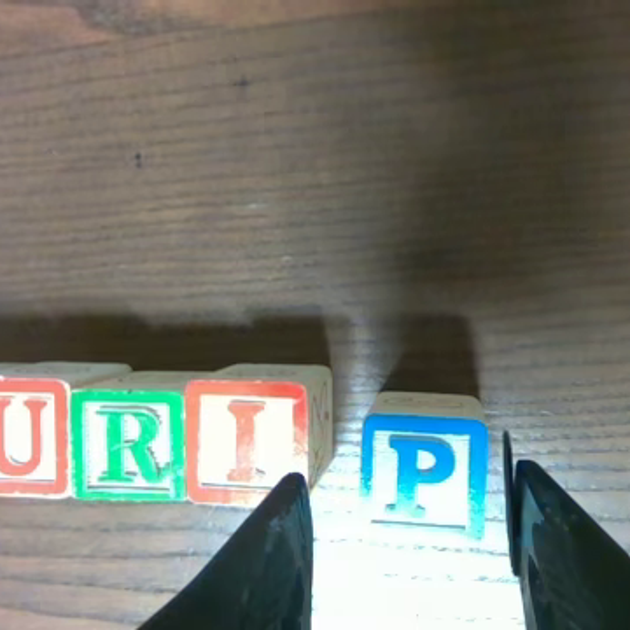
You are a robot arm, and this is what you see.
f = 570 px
### Suppose a check flags an error unless the cube at column 13, row 401 sits right of the gripper from the camera's view. Would the check pass?
No

### From the camera's view, which side of the cube at column 13, row 401 should you push, left or right, to slide it toward the block at column 426, row 438?
Left

